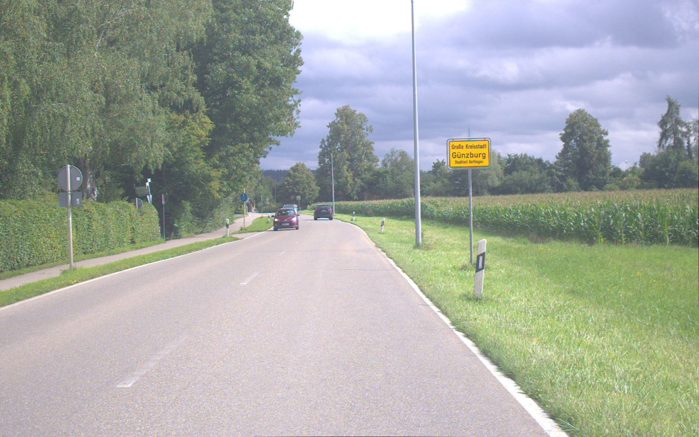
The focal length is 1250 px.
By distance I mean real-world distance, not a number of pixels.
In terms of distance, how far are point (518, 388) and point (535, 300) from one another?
9504mm

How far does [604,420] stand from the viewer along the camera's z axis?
8.30m

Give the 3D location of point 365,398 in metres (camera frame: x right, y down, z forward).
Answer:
(0.14, 1.41, 9.58)

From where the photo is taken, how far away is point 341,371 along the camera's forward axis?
36.1 ft

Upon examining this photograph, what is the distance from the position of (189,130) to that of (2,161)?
2795cm

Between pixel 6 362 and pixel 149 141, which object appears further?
pixel 149 141

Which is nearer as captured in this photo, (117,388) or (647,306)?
(117,388)

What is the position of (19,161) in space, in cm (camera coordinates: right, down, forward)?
(-1151, -183, 4384)

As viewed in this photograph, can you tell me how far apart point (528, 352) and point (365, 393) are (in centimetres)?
262

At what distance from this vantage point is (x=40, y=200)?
44.6 m

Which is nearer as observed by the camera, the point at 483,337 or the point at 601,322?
the point at 483,337

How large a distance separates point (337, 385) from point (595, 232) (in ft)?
121

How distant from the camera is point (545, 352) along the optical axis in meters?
12.1

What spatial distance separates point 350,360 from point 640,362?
300cm

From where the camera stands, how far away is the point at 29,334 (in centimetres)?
1444

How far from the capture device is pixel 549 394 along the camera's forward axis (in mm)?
9514

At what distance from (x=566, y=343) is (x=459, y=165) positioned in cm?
1460

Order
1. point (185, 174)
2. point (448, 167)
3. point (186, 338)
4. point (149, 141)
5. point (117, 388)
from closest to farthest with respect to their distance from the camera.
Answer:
point (117, 388), point (186, 338), point (448, 167), point (149, 141), point (185, 174)

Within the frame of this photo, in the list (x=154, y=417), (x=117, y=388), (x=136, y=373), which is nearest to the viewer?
(x=154, y=417)

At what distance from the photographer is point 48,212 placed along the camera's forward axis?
43630 mm

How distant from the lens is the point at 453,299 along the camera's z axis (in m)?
18.3

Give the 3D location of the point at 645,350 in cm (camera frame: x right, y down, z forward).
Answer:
(325, 147, 1359)

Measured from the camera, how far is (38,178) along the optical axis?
1844 inches
